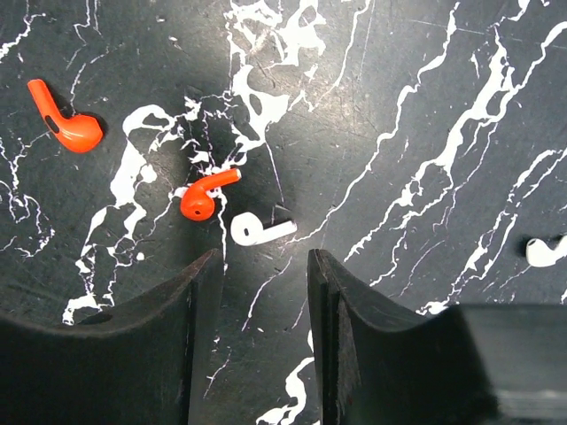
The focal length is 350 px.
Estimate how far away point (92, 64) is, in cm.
14.3
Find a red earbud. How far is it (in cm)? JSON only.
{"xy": [80, 133], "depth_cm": 14.1}
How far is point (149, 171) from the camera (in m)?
0.162
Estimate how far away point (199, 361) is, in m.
0.104
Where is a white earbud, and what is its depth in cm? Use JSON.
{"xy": [249, 232], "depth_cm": 16.9}
